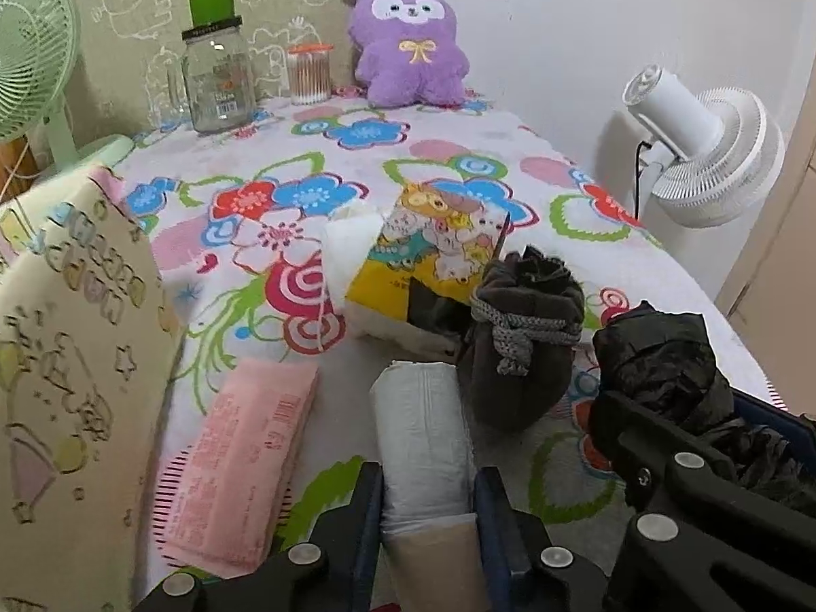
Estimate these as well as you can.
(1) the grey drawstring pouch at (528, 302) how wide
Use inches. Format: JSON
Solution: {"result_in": 1.3}
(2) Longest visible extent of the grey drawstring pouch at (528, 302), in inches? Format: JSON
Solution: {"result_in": 2.5}
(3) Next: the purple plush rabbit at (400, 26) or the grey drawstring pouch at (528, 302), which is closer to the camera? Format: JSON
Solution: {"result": "grey drawstring pouch"}
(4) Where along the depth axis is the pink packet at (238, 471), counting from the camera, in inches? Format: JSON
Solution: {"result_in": 5.2}
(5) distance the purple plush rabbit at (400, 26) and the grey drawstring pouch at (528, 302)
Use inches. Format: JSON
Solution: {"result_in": 17.7}
